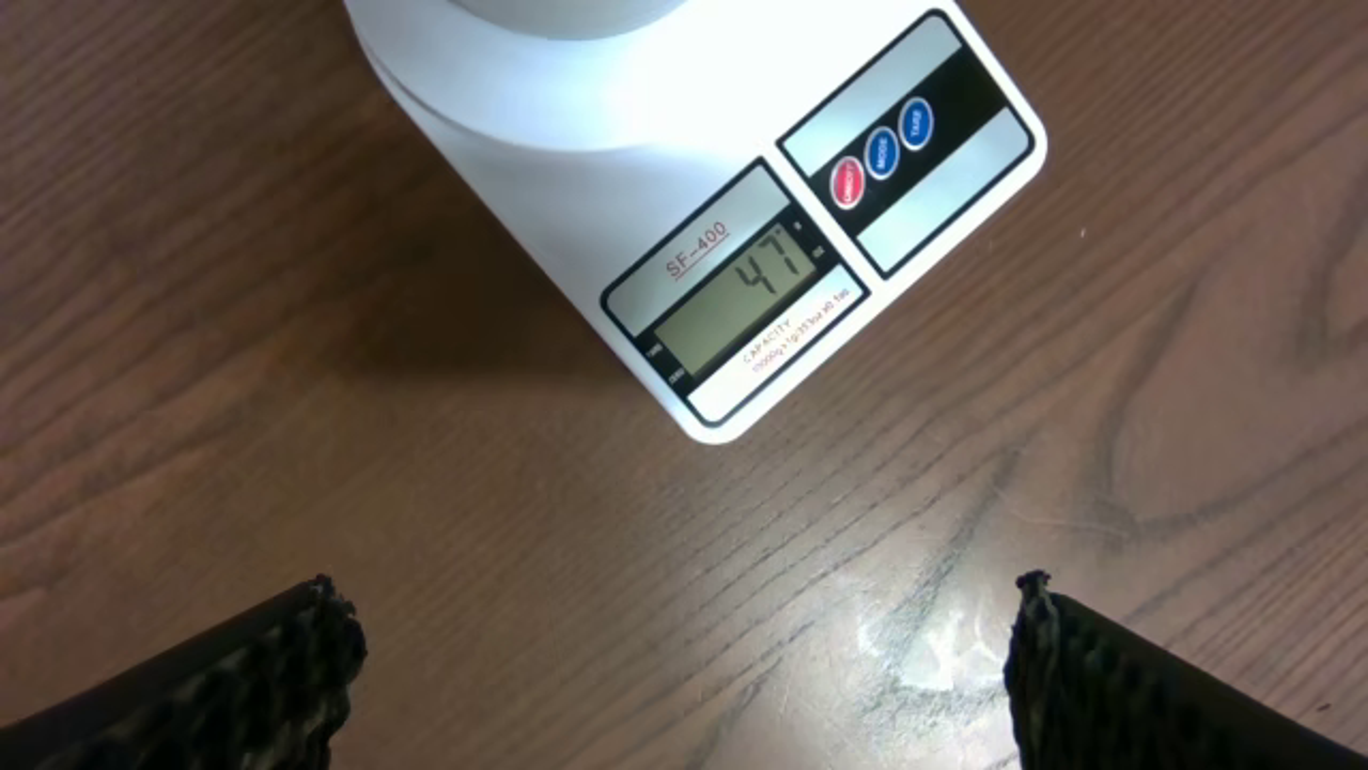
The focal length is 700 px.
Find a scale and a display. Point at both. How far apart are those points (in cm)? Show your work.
Scale: at (738, 157), depth ≈ 21.3 cm
Display: at (753, 285), depth ≈ 21.7 cm
Difference in the image plane ≈ 3.9 cm
Depth difference = 21.7 - 21.3 = 0.4 cm
Total distance = sqrt(difference in the image plane^2 + depth difference^2) = sqrt(3.9^2 + 0.4^2) = 3.9 cm
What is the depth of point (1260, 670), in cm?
24.1
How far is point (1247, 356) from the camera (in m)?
0.240
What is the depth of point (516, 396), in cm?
23.3
